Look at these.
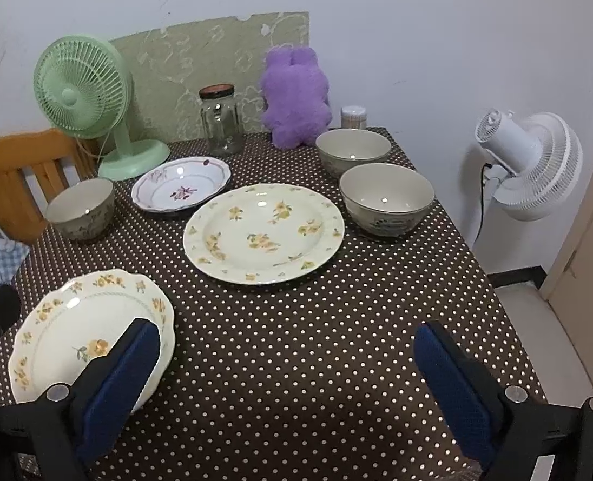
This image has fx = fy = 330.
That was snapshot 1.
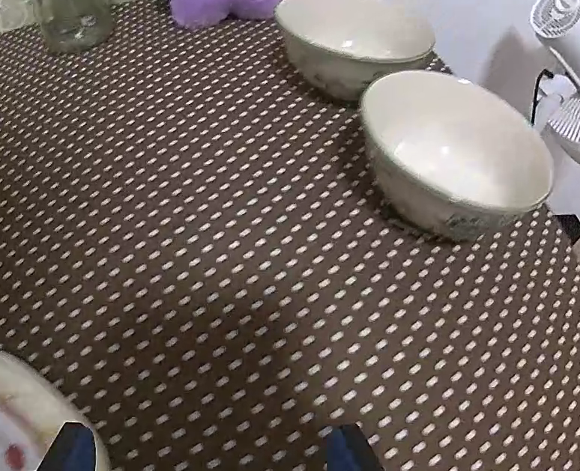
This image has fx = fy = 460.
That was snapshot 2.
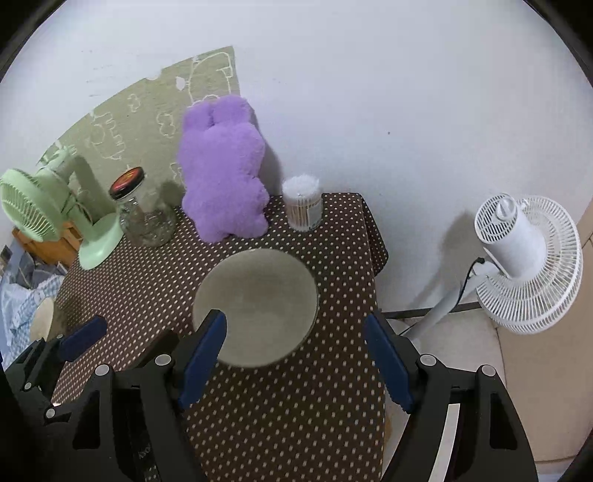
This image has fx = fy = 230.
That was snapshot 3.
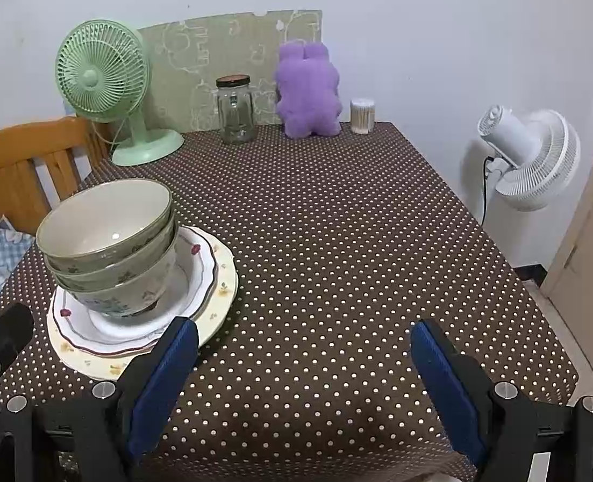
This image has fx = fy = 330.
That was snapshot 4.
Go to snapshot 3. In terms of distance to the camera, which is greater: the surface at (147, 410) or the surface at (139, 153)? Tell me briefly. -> The farther one is the surface at (139, 153).
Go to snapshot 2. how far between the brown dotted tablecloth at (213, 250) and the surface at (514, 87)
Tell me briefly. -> About 76.1 cm apart.
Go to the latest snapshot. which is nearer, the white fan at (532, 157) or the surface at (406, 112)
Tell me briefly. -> It looks like the white fan at (532, 157) is nearer.
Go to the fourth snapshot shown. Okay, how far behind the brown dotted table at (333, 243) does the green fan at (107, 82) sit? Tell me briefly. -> Looks like 7.1 cm.
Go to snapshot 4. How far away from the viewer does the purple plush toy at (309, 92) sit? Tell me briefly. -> Around 63.2 cm.
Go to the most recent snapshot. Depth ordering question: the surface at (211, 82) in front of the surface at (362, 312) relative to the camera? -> no
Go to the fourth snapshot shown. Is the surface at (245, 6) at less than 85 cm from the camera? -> yes
